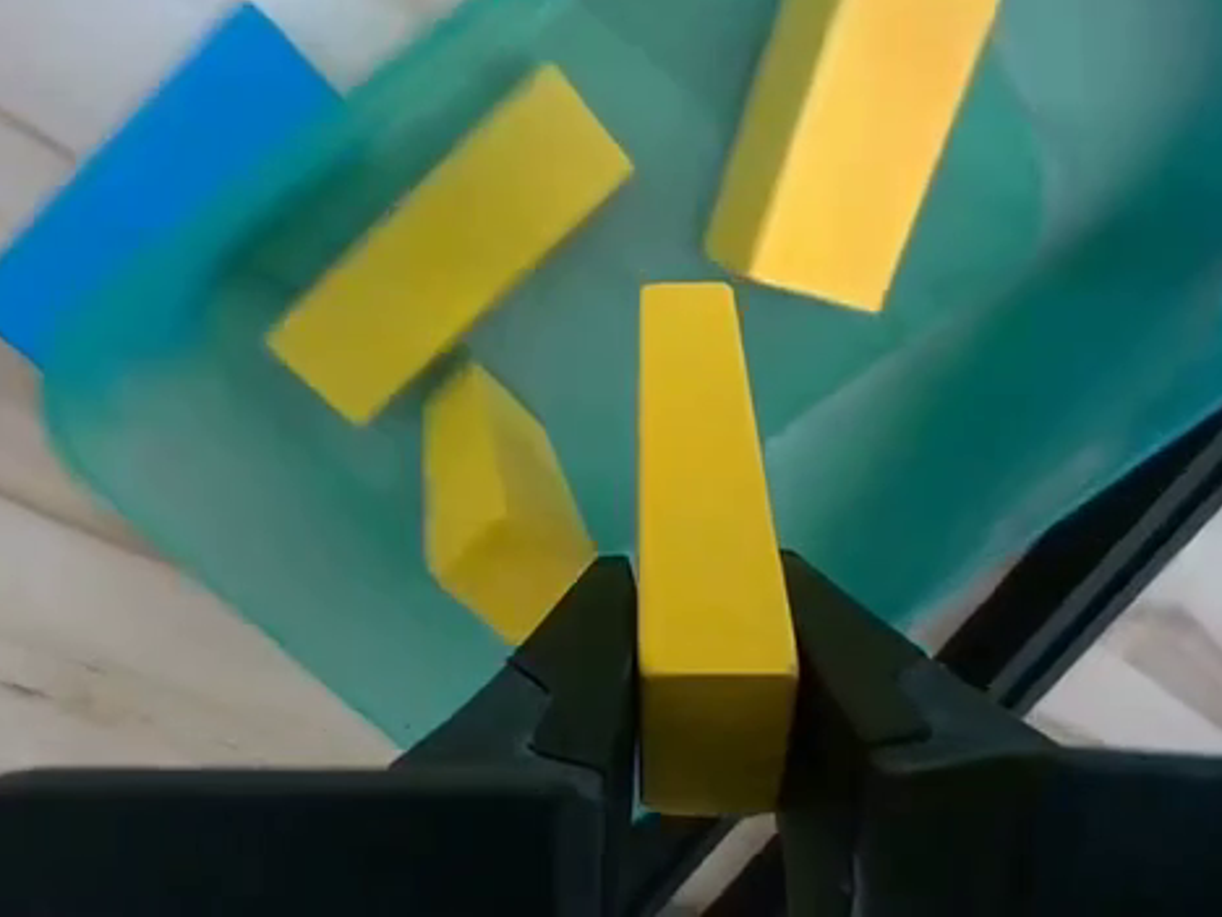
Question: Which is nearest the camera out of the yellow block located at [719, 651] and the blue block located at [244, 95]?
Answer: yellow block

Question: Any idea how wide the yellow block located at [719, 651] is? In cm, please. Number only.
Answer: 1.5

